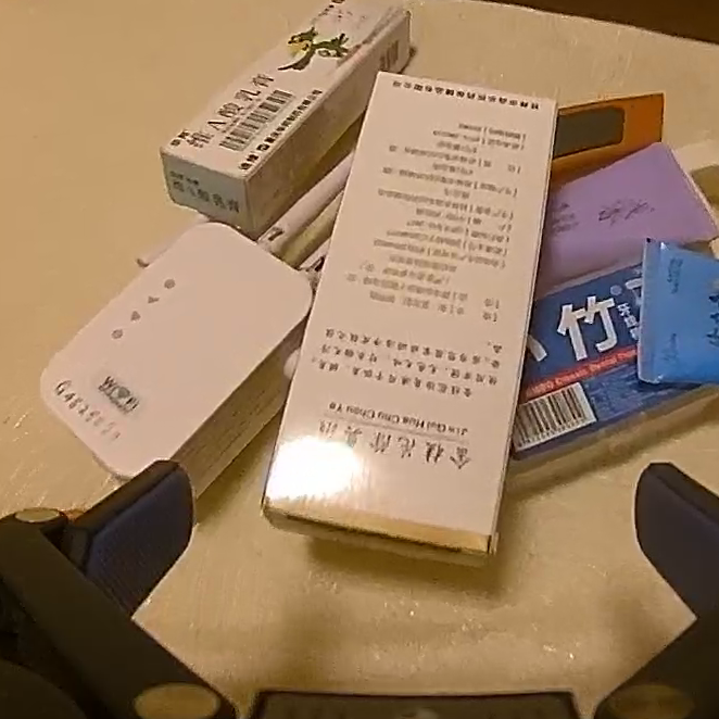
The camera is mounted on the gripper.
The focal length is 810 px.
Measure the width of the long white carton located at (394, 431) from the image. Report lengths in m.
approximately 0.057 m
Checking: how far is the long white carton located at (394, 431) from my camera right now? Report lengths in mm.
approximately 204 mm
